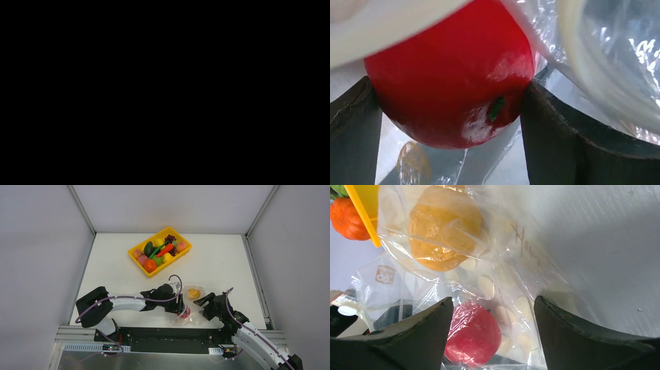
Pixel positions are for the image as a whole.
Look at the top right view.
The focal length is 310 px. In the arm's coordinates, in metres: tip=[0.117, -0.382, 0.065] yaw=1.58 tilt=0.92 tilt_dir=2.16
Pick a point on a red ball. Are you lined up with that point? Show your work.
Red ball: pixel (449, 64)
Going straight down, the gripper lands at: (448, 86)
Offset right in the picture: about -0.023 m
Offset up in the picture: about 0.028 m
Picture right, in the arm's axes = (cos(yaw), sin(yaw)) = (cos(1.58), sin(1.58)) = (-0.009, 1.000)
Picture up, in the arm's axes = (-sin(yaw), cos(yaw)) = (-1.000, -0.009)
Move = offset right * picture right + offset up * picture up = -0.023 * (-0.009, 1.000) + 0.028 * (-1.000, -0.009) = (-0.028, -0.023) m
Target = tip + move = (0.117, -0.382) + (-0.028, -0.023) = (0.089, -0.405) m
Distance to move = sqrt((-0.028)^2 + (-0.023)^2) = 0.036 m
Lined up (within 0.02 m)? 0.036 >= 0.02, so no
